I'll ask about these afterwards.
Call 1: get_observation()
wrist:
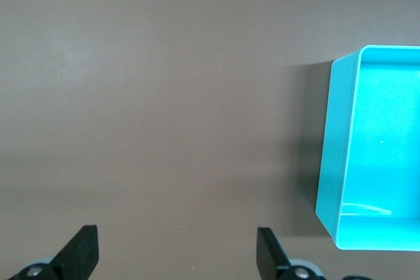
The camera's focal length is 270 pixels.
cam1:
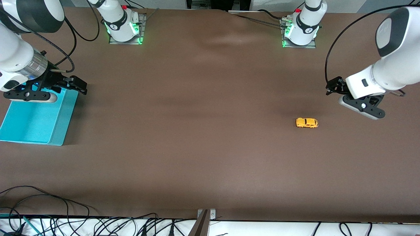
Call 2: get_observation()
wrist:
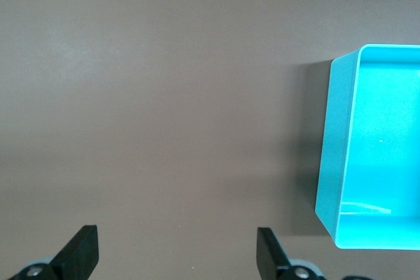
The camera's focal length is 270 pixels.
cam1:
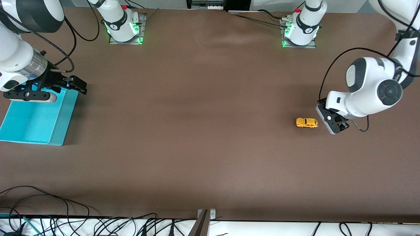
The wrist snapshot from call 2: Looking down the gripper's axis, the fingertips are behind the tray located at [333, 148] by 0.301 m.
